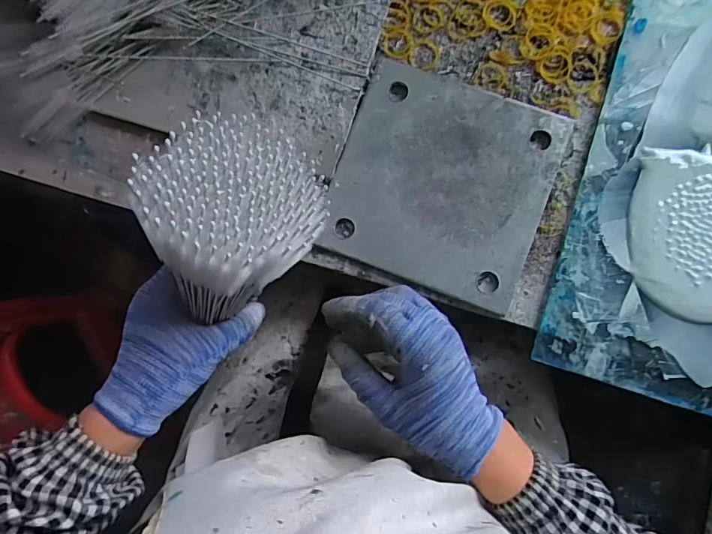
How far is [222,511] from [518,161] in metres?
0.37

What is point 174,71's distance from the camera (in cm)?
45.8

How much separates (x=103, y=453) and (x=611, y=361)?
0.41 meters

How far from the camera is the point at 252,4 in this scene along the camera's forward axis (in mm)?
459

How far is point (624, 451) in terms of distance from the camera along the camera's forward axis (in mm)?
1128

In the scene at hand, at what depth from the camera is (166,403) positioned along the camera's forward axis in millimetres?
326

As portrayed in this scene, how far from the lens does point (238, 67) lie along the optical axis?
0.45 meters

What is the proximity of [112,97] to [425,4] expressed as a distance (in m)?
0.32

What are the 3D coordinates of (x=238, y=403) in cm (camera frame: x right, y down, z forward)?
(-11.8, 13.8, 47.5)

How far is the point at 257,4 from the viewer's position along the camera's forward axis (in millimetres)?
460

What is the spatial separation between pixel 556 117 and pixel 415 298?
225mm

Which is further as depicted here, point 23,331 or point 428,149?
point 23,331

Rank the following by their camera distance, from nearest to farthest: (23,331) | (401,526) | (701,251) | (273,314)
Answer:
(401,526)
(701,251)
(273,314)
(23,331)

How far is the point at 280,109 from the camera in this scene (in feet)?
1.47

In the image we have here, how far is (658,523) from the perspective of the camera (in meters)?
1.07

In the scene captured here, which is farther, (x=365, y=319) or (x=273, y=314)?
(x=273, y=314)

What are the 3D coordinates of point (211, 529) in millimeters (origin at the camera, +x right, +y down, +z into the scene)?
(-64, 117, 209)

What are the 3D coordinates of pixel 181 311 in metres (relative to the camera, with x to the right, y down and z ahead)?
(-0.126, 0.032, 0.340)

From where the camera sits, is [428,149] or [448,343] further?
[428,149]

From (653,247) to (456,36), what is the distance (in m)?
0.27

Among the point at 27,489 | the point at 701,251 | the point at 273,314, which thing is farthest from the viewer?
the point at 273,314

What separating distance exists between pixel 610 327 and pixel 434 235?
6.87 inches

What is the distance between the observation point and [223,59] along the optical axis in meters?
0.46
